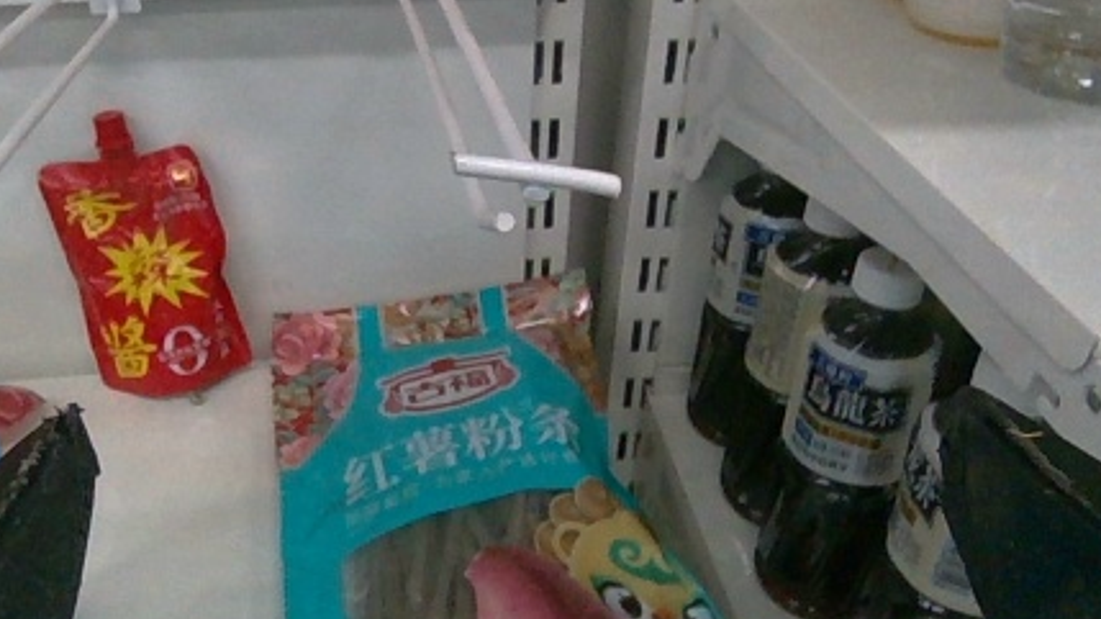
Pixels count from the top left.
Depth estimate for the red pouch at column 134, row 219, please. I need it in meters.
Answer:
0.587
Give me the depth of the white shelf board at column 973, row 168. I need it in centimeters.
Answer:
35.5
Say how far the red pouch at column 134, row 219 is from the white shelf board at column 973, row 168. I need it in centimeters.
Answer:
42.3
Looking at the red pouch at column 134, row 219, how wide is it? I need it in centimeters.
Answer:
8.9
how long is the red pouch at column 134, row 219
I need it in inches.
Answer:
6.9
